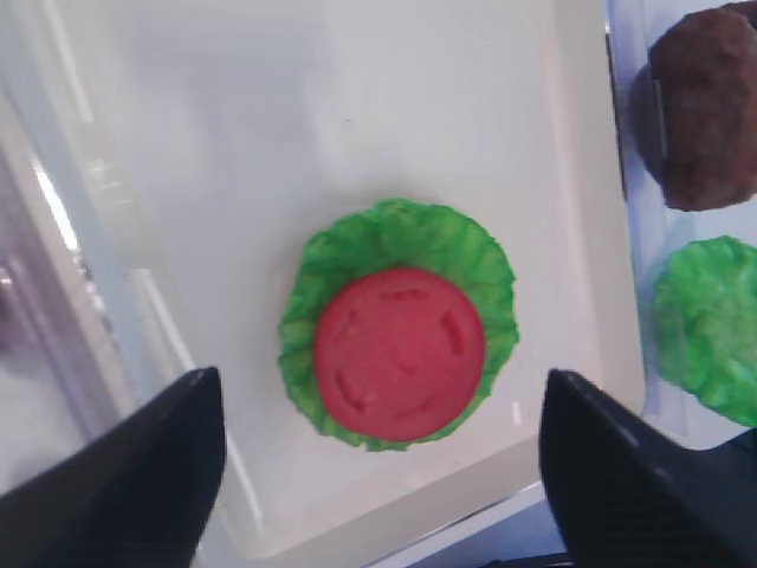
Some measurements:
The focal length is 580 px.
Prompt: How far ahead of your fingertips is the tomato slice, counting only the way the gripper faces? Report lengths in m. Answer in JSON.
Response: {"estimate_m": 0.126}

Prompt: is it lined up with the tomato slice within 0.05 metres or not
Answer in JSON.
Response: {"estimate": false}

